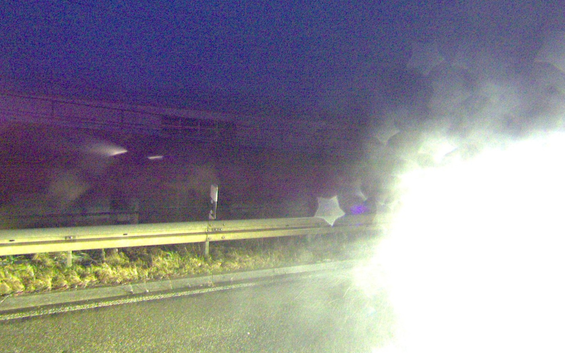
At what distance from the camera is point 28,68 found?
2014 cm

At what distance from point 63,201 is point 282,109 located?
1446 cm

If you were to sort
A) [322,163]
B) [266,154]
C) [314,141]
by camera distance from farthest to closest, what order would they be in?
[314,141] > [322,163] > [266,154]

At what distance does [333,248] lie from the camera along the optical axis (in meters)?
7.36

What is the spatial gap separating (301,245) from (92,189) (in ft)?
60.0

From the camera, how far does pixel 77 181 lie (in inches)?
854

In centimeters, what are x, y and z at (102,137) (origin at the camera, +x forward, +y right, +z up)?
(1541, -685, 142)

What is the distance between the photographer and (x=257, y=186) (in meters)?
27.3

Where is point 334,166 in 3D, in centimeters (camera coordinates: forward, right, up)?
(2139, 264, 49)

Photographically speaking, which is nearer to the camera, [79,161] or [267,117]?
[79,161]

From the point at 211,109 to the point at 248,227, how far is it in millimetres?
20035

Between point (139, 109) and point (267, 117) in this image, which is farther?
point (267, 117)

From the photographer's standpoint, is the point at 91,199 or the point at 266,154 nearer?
the point at 266,154

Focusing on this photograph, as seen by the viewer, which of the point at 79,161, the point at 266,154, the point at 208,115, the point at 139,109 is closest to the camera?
the point at 79,161

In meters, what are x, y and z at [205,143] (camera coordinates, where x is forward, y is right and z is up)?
(17.66, -3.31, 1.35)

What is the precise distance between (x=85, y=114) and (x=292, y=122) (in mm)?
13102

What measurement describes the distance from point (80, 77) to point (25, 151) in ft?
24.1

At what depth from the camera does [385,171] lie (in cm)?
2327

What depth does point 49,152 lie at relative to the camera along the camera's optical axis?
1566 centimetres

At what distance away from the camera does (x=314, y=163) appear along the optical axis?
20674mm

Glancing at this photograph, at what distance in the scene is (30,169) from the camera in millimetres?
20571

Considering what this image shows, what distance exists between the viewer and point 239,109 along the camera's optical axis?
26417 millimetres

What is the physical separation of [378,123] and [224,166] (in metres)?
16.6
